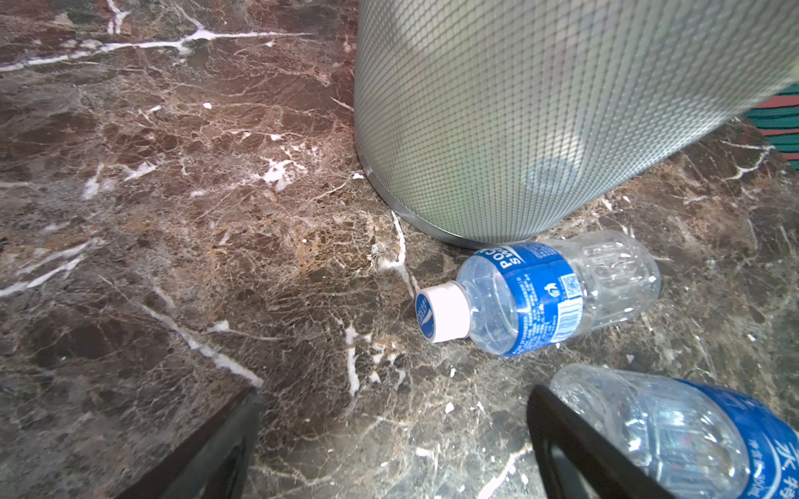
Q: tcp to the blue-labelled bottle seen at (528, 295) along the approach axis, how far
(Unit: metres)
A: 0.063 metres
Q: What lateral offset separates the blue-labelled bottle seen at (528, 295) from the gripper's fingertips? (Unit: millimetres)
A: right: 77 millimetres
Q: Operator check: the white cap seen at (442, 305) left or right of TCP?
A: right
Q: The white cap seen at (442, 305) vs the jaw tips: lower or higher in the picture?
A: higher
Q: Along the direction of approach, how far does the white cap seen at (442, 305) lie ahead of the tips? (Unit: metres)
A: 0.064 metres
